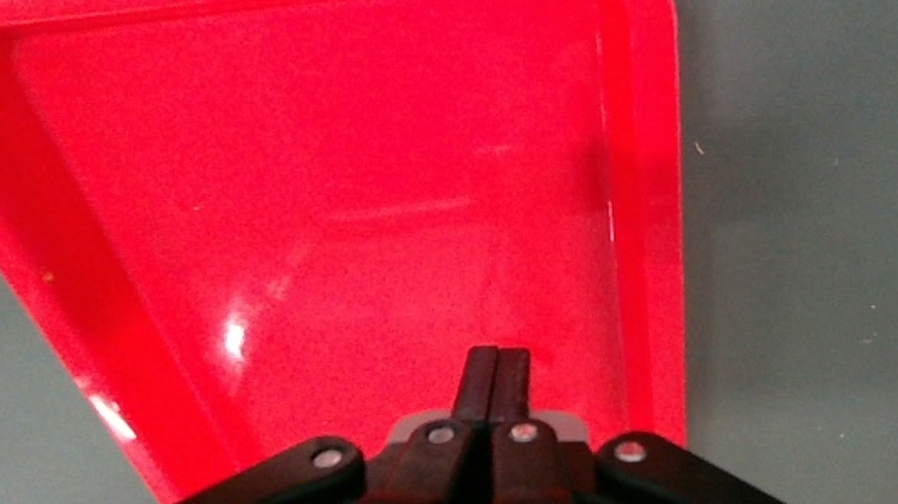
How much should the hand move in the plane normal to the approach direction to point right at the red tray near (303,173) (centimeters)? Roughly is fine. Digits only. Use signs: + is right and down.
-8, -5

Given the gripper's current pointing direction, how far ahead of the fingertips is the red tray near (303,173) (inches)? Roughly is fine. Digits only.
4

